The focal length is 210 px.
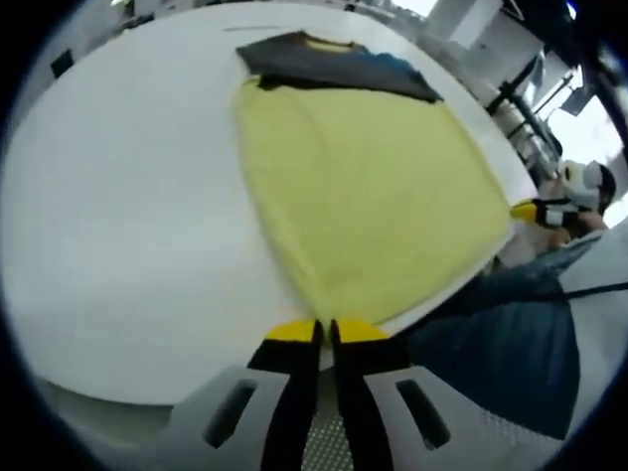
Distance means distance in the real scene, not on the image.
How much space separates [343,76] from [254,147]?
18.4cm

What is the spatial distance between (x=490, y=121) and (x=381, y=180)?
0.588 m

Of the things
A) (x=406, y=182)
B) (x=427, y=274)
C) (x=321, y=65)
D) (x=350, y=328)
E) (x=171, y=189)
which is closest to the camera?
(x=350, y=328)

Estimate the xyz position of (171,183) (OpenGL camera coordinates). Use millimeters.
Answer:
(-108, 38, -130)

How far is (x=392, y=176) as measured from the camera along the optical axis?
17.1 centimetres

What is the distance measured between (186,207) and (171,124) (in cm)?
10.0

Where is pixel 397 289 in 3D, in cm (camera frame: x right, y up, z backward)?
(6.0, -3.9, -14.0)

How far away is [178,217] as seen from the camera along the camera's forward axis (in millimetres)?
124

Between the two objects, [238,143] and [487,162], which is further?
[487,162]

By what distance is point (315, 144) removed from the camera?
0.164m

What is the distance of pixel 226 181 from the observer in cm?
14.0

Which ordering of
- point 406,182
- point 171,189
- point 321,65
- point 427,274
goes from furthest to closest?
point 321,65, point 406,182, point 427,274, point 171,189

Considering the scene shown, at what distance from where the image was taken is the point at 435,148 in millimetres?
209

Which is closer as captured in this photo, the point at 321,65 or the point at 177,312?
the point at 177,312

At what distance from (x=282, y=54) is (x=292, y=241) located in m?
0.276

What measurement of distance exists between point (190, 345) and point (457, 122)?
1.431 feet

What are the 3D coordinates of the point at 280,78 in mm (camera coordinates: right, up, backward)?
(-40, 174, -187)

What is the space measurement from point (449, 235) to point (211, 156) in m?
0.220

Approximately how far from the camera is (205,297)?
0.367ft

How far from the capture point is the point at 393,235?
153mm

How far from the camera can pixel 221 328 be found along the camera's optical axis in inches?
4.24

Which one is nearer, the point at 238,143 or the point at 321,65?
the point at 238,143

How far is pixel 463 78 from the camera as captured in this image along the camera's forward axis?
2.482 m
